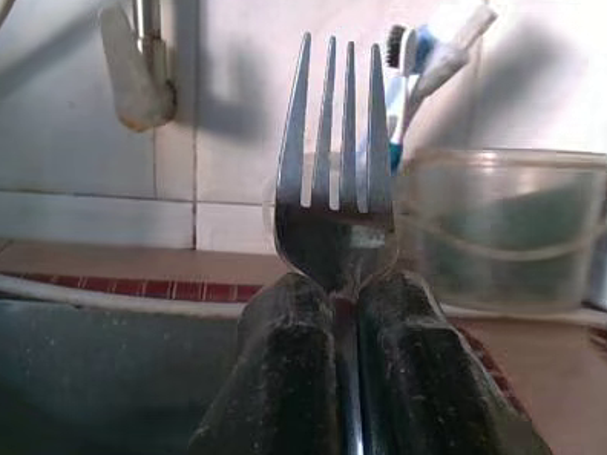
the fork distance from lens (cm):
11
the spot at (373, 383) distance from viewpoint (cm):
7
